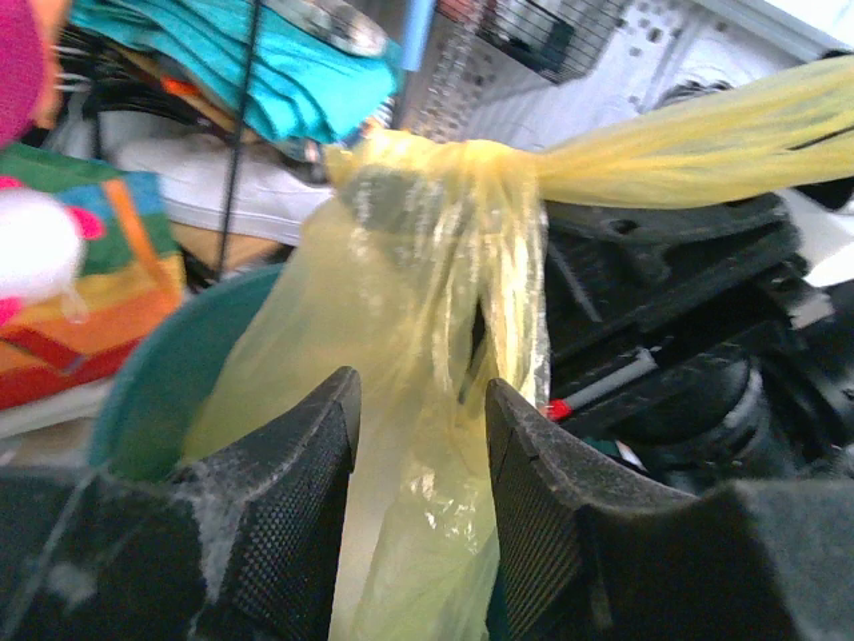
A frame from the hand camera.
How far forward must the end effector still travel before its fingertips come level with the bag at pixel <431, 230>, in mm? Approximately 45mm.
